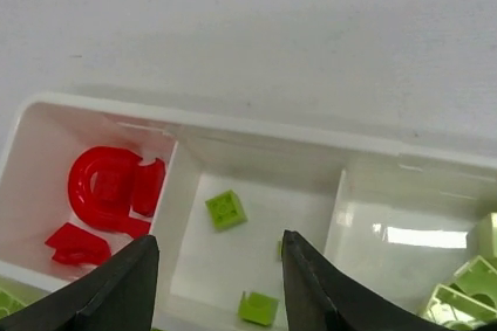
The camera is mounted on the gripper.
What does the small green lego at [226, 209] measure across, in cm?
To grasp the small green lego at [226, 209], the gripper must open about 1.8 centimetres.
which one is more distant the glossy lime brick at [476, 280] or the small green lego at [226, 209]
Between the glossy lime brick at [476, 280] and the small green lego at [226, 209], the greater distance from the camera belongs to the small green lego.
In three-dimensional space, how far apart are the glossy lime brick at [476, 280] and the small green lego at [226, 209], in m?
The real-world distance between the glossy lime brick at [476, 280] and the small green lego at [226, 209] is approximately 0.123 metres.
